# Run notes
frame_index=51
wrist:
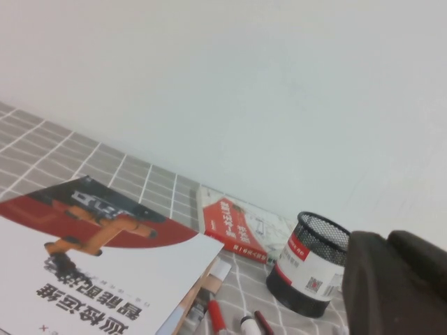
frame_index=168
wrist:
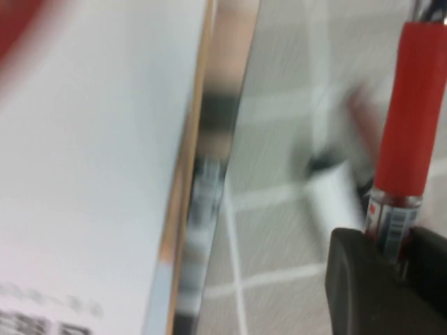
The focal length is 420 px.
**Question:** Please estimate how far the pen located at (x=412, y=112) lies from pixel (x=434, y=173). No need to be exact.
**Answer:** It comes to 0.14 metres.

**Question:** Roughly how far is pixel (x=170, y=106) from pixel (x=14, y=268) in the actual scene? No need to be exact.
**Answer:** About 0.10 metres.

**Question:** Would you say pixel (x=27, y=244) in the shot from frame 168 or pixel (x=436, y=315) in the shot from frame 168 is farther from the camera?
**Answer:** That's pixel (x=27, y=244) in the shot from frame 168.

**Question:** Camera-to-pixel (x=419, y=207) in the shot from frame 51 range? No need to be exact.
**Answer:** Approximately 0.82 metres.

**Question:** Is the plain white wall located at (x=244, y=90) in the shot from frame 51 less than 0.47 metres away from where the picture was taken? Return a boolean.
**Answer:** false

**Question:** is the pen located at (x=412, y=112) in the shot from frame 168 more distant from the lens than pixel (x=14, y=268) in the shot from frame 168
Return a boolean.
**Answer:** false

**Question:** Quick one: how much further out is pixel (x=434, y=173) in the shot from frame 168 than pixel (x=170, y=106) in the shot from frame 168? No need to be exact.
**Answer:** It's 0.03 metres deeper.

